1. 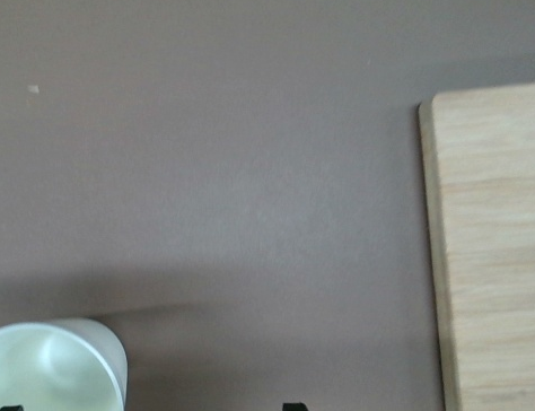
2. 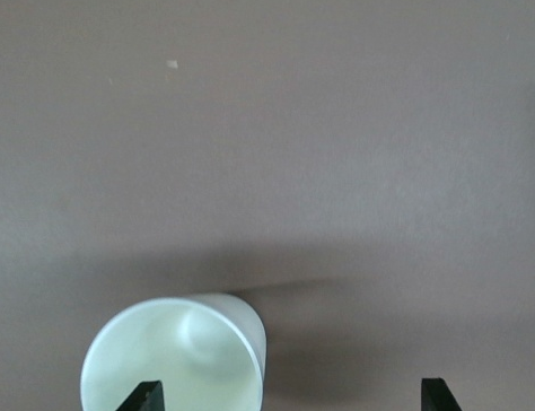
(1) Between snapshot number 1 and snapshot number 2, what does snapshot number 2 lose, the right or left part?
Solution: right
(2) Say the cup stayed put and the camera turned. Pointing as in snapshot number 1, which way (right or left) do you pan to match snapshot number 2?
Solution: left
